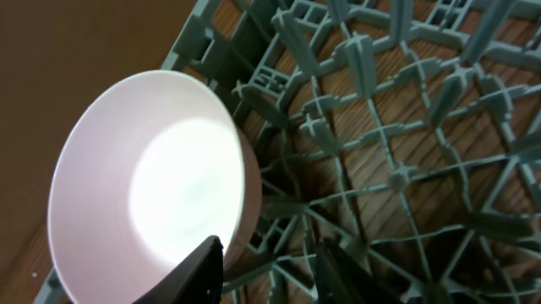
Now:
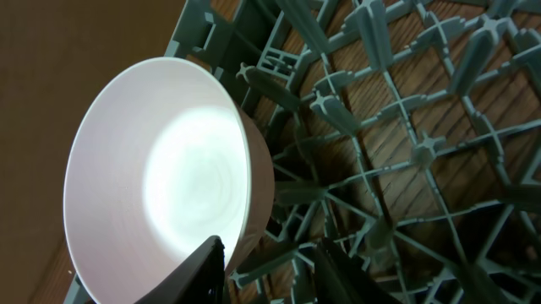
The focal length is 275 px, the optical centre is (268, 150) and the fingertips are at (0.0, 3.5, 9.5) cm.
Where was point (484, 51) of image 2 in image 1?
[455, 93]
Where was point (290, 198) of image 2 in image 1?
[273, 212]
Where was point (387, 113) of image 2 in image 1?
[368, 138]
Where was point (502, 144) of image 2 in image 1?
[467, 175]
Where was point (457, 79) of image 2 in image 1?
[432, 113]
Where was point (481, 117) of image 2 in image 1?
[450, 149]
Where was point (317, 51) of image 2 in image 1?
[307, 74]
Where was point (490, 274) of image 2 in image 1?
[451, 292]
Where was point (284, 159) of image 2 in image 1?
[269, 173]
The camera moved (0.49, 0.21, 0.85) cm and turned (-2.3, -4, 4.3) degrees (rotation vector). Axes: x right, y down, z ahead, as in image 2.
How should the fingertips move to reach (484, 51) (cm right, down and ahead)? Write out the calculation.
Same point in image 1: (455, 93)
Lens distortion: small, but the parallax is too slight for a reliable depth
Depth by eye: about 12.0 cm
Right of the camera: about 9.6 cm
Down from the camera: about -4.4 cm
Offset = (right, down, depth) - fingertips = (9.6, -4.4, 12.0) - (0.0, 3.5, 9.5) = (9.6, -7.9, 2.5) cm
Between the fingers? no
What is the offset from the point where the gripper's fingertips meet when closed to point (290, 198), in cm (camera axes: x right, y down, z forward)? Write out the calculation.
Same point in image 1: (273, 212)
Lens distortion: small
With the camera's turn undone = (273, 212) rotated by (2.3, 4, -4.3) degrees = (296, 199)
Parallax in x = 296 - 290 = 6 px, too small to triangulate
Depth by eye: about 17.4 cm
Right of the camera = (x - centre x) * depth / focal length = (290 - 268) * 17.4 / 275 = 1.4 cm
Down from the camera = (y - centre y) * depth / focal length = (198 - 150) * 17.4 / 275 = 3.0 cm
Offset = (right, down, depth) - fingertips = (1.4, 3.0, 17.4) - (0.0, 3.5, 9.5) = (1.4, -0.5, 7.9) cm
Between the fingers? no
